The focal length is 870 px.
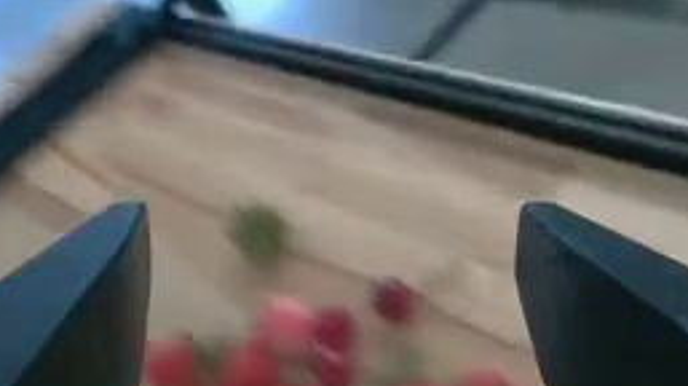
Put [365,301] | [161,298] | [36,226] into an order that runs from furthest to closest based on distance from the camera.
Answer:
[36,226], [161,298], [365,301]

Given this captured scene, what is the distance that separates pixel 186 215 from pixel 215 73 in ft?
0.550

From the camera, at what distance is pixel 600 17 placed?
2050 mm

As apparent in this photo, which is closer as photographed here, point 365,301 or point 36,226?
point 365,301

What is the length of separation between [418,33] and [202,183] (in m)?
1.720

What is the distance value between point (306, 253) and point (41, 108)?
36.2 cm

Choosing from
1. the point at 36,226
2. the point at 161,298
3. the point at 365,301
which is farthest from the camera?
the point at 36,226

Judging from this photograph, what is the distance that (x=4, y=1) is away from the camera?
3.638 metres

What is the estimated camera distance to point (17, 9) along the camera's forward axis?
3488 millimetres

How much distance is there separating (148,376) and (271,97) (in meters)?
0.262

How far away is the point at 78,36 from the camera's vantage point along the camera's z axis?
2.792ft

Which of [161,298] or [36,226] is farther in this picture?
[36,226]

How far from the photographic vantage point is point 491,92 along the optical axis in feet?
1.845

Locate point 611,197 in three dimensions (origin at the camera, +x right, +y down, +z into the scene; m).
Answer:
(0.143, 0.001, 0.487)

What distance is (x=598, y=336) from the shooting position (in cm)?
9.5

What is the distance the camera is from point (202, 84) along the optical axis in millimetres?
731

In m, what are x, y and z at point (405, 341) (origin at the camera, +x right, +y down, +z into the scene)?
(0.030, 0.076, 0.469)

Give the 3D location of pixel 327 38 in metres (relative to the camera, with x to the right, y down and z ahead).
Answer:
(-0.049, -0.435, 2.428)

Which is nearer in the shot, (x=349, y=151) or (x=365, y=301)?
(x=365, y=301)

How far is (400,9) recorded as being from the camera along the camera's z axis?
2.397 m

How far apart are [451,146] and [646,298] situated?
479 millimetres

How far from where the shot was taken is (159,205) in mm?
631

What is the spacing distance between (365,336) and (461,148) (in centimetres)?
14.2
